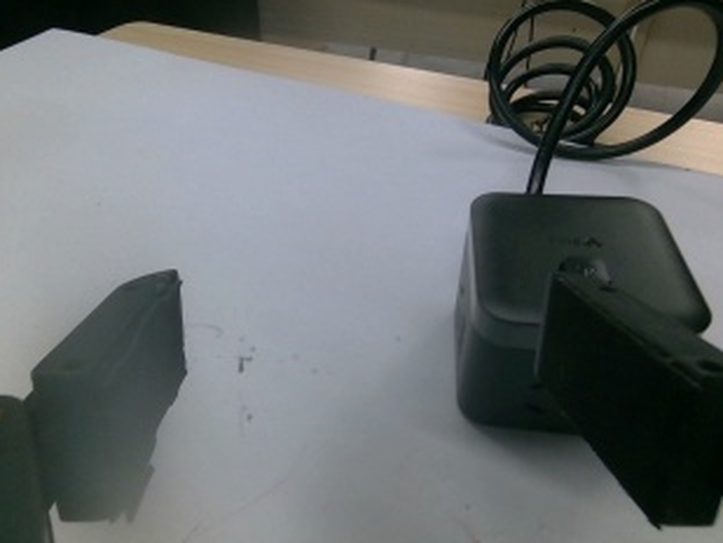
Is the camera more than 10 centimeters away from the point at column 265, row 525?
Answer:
Yes
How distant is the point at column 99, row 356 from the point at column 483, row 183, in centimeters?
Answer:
~24.3 centimeters
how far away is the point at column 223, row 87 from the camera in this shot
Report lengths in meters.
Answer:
~0.383 meters
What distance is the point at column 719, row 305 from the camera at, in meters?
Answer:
~0.219 meters
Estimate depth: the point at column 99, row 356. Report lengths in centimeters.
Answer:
~6.8 centimeters
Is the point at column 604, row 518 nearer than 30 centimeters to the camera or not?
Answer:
Yes
